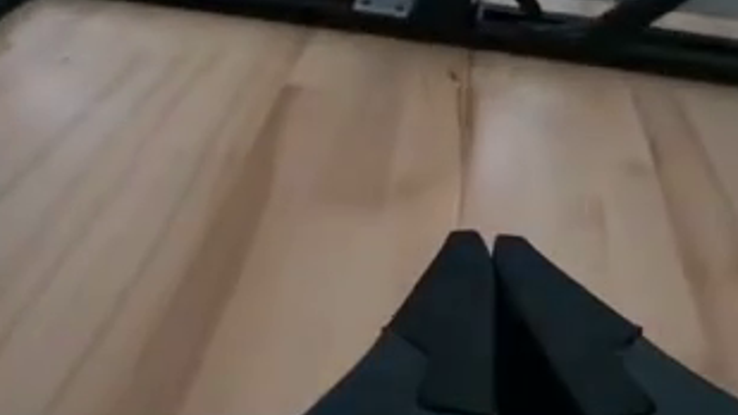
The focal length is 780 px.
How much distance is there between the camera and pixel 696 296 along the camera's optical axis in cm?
42.3

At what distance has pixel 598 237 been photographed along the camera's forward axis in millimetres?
464

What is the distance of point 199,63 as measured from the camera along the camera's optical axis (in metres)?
0.615

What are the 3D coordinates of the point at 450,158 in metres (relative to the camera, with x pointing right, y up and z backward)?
(0.056, 0.034, -0.527)

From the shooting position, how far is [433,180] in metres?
0.502

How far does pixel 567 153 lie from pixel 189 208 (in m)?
0.263

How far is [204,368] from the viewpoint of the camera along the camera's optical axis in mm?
361

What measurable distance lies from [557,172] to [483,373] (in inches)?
18.54

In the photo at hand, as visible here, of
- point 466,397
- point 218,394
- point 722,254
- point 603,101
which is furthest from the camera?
point 603,101

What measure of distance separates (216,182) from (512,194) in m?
0.186

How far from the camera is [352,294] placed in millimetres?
407

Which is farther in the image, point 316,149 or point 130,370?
point 316,149

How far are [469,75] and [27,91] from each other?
0.335 m

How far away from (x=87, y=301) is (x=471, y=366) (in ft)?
1.159

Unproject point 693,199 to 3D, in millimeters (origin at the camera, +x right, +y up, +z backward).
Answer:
(220, 5, -506)

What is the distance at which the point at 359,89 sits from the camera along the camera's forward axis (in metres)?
0.602

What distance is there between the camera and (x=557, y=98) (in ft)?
2.035

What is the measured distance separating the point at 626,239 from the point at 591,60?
0.272 metres

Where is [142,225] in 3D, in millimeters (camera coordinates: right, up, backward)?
(-124, -9, -443)

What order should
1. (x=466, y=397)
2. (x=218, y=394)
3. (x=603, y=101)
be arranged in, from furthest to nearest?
1. (x=603, y=101)
2. (x=218, y=394)
3. (x=466, y=397)

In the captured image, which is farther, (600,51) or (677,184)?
(600,51)

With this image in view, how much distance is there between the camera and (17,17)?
0.660 meters
